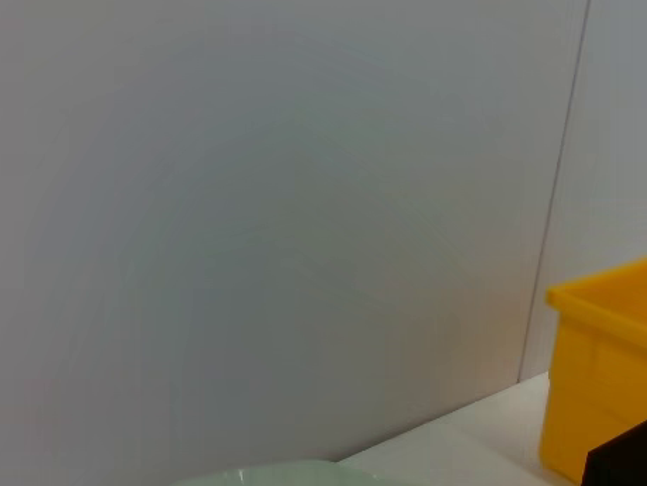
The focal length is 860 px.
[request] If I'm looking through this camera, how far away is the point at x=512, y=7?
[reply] 51.4 cm
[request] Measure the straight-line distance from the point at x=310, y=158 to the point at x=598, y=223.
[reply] 29.5 cm
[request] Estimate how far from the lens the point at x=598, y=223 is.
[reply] 65.4 cm
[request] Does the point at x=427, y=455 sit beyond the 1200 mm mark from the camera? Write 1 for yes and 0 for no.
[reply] 0
